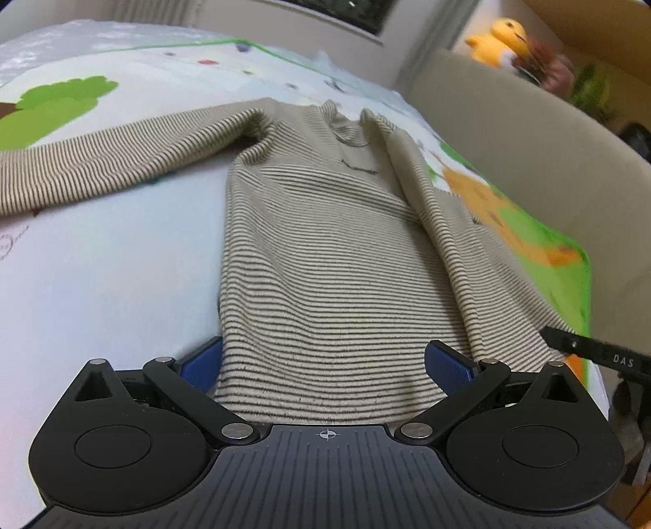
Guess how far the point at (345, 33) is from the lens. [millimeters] ~1611 mm
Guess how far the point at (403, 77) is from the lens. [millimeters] ~1777 mm
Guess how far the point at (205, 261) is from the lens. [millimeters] ~178 mm
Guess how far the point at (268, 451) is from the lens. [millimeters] ~54 mm
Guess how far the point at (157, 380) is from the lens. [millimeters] ~75 mm
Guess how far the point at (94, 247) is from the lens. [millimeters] ~147 mm
